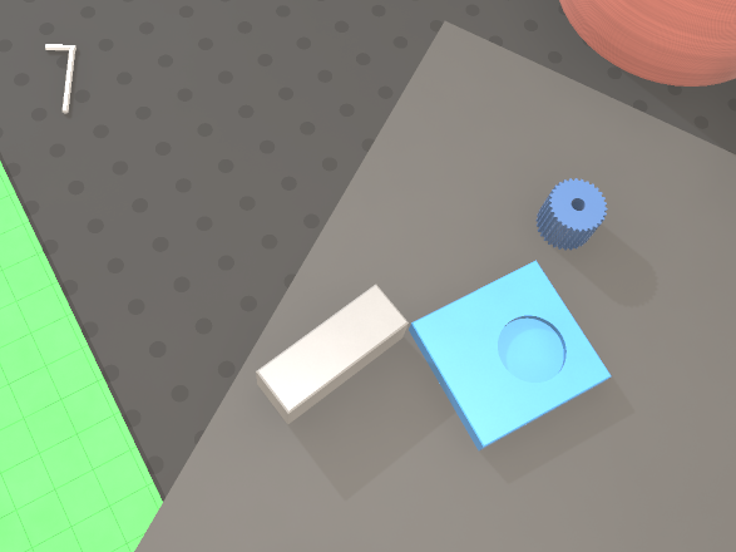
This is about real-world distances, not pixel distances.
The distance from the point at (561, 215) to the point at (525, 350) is 0.06 m.
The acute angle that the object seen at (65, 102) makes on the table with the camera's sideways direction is 88 deg.
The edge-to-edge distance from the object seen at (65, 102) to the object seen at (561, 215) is 0.23 m.
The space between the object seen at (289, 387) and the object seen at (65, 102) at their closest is 0.17 m.
